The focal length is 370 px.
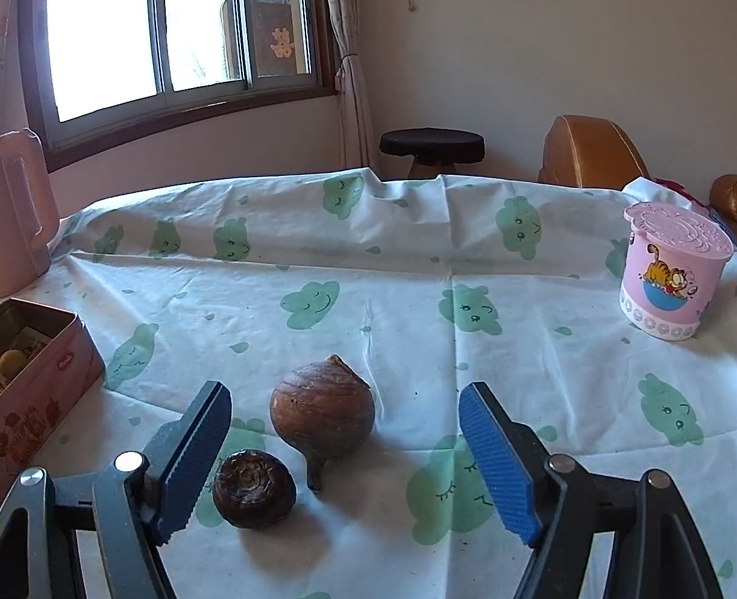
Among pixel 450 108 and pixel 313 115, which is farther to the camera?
pixel 450 108

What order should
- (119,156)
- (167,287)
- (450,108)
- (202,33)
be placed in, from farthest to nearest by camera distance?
(450,108) > (202,33) > (119,156) > (167,287)

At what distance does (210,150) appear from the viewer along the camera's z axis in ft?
4.600

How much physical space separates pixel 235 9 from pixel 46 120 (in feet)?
3.672

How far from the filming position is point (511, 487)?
74 millimetres

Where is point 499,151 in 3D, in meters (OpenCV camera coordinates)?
(0.846, -0.930, 2.123)

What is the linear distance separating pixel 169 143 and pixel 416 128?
1617mm

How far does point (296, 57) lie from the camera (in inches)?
73.60

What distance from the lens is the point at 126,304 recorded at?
11.38 inches

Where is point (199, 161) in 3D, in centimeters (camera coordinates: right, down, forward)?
(-70.5, -58.0, 136.5)

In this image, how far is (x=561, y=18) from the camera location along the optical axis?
1.482 m

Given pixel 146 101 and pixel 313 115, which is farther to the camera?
pixel 313 115

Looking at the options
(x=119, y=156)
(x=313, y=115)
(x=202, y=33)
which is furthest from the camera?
(x=313, y=115)

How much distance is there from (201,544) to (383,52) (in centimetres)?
261.5

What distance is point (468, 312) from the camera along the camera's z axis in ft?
0.881

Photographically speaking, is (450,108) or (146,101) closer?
(146,101)

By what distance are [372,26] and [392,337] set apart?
2.533 m

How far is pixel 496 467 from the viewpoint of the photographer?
3.33 inches

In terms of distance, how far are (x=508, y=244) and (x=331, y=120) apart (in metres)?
2.114

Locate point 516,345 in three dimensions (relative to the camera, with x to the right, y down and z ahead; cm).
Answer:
(10.1, 3.2, 23.7)

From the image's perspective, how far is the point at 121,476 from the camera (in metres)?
0.060

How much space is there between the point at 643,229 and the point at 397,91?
93.42 inches

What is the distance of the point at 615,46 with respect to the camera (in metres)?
1.417
